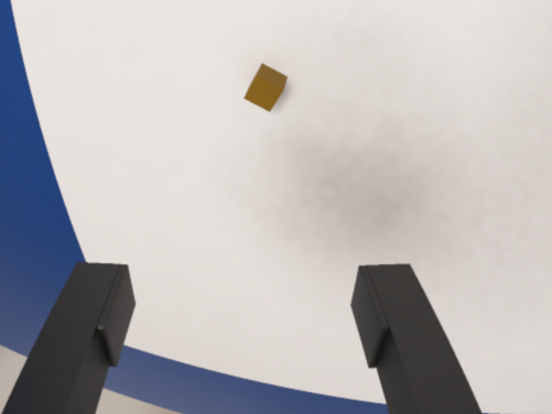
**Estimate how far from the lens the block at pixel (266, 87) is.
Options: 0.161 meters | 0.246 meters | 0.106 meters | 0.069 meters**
0.246 meters

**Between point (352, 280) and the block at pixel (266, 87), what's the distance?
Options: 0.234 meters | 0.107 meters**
0.234 meters

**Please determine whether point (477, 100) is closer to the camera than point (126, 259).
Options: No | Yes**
Yes

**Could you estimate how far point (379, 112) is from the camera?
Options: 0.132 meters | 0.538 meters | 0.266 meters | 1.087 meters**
0.266 meters

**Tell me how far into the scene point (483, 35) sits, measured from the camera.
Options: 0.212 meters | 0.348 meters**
0.212 meters

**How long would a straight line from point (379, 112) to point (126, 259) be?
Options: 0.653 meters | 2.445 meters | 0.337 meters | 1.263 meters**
0.337 meters

